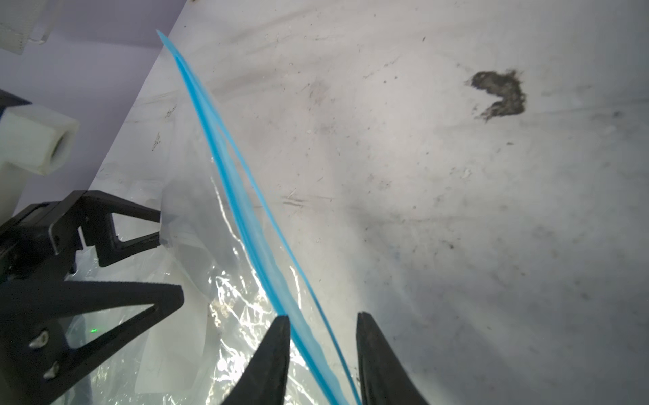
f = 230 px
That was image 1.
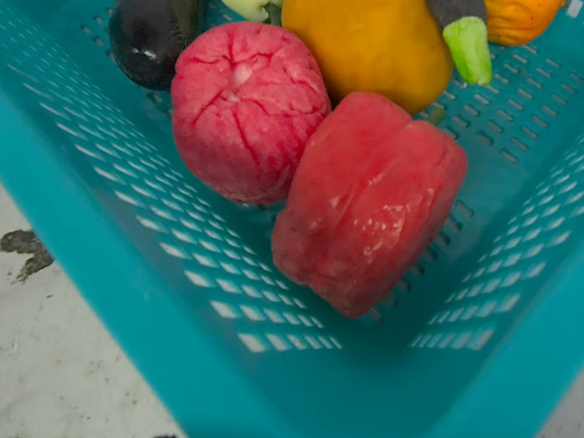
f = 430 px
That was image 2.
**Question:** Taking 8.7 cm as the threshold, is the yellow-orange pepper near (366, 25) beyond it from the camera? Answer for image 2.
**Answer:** yes

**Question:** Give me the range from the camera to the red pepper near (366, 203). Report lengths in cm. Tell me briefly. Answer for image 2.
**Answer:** 14.1 cm.

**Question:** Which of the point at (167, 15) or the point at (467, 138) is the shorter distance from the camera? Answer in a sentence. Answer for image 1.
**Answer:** The point at (467, 138) is nearer the lens.

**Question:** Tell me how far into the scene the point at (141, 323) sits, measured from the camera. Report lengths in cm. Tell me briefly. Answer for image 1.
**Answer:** Roughly 14.4 cm from the viewpoint.

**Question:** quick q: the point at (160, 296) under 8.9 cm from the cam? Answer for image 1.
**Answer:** no

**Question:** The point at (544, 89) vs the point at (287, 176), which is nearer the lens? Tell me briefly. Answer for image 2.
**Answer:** The point at (287, 176), by the look of it.

